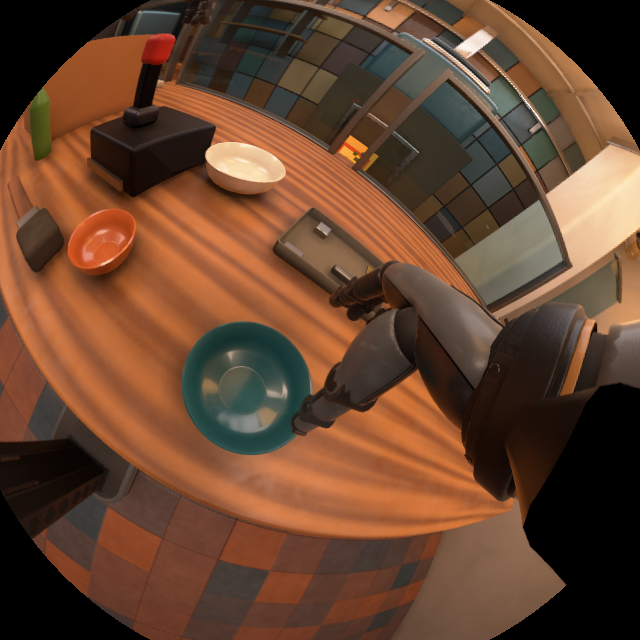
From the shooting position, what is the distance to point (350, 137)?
1.47m

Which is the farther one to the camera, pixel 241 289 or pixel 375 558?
pixel 375 558

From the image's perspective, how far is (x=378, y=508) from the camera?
24.7 cm

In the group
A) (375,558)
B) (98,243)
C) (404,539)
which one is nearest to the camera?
(98,243)

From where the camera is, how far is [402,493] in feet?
0.92

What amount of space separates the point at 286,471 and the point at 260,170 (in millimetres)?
559

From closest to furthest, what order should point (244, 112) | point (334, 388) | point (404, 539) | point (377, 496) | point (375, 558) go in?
point (334, 388) < point (377, 496) < point (244, 112) < point (375, 558) < point (404, 539)

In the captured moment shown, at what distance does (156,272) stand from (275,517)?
1.128 feet

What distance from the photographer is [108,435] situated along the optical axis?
0.13m

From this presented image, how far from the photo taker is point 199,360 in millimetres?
197

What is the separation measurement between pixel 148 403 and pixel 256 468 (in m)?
0.14

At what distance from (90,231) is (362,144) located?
6.831 ft

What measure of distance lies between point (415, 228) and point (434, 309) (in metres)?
0.93

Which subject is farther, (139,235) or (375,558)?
(375,558)

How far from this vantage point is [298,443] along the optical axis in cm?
24.2

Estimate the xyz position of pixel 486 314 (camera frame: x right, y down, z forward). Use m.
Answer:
(0.062, -0.002, 0.065)

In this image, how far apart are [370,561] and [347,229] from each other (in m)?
2.12

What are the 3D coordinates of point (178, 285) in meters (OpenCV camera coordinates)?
(-0.184, -0.045, 0.241)

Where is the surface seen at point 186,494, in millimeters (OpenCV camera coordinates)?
(-143, 187, 149)

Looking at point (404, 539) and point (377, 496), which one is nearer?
point (377, 496)

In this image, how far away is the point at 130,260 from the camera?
8.26 inches

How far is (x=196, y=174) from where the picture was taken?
0.33m

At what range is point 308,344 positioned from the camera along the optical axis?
31.2cm
